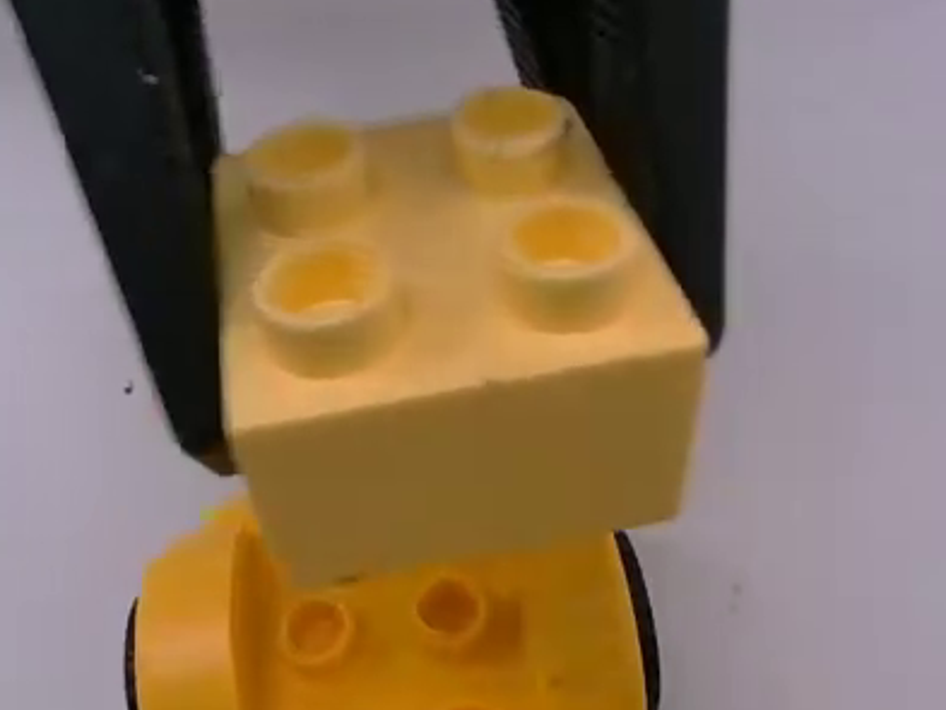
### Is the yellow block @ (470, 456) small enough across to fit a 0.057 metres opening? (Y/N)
Y

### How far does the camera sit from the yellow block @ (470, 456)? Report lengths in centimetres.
6.5

